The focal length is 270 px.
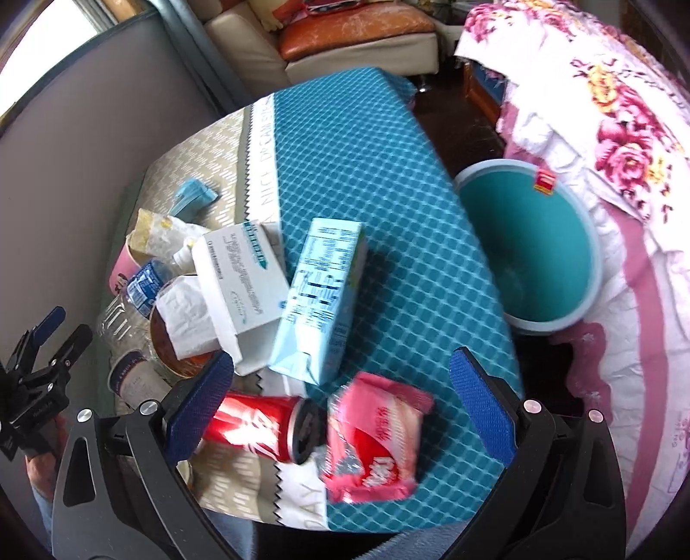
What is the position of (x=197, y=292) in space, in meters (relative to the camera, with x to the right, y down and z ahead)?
(-0.138, 0.014, 0.231)

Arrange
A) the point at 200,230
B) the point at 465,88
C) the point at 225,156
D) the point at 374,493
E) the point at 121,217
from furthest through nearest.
the point at 465,88, the point at 121,217, the point at 225,156, the point at 200,230, the point at 374,493

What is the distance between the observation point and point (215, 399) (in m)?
0.088

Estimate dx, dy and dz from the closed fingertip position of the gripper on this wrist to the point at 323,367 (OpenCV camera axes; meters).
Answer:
(-0.013, 0.024, 0.043)

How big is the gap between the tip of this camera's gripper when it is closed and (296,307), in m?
0.066

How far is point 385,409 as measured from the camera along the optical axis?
151mm

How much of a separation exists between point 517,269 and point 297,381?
47.2 centimetres

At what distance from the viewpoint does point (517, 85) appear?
36.7 cm

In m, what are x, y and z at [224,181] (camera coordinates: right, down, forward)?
(-0.166, -0.139, 0.339)

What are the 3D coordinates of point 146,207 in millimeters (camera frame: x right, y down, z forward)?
(-368, -134, 394)

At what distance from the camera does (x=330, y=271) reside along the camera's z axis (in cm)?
18.8

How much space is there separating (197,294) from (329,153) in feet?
0.728

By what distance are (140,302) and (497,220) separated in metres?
0.525

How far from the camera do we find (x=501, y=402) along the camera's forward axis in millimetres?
66

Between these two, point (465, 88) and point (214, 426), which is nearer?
point (214, 426)

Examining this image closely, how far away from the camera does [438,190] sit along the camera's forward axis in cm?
24.2

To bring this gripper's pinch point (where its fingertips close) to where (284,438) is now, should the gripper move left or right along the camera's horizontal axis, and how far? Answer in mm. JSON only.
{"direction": "left", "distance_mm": 38}

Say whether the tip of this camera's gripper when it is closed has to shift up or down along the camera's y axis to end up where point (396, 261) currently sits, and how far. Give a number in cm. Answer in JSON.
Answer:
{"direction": "up", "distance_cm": 5.1}

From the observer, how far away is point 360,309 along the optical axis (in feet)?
0.736

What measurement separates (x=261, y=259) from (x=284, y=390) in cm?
12.1

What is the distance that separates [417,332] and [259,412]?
0.135 m

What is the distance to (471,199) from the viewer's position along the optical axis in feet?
1.113

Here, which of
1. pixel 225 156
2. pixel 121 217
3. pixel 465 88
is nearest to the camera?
pixel 225 156

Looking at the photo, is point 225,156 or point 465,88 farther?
point 465,88

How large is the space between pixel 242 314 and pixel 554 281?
1.487 feet

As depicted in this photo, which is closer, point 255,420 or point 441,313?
point 255,420

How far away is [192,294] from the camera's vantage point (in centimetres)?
23.0
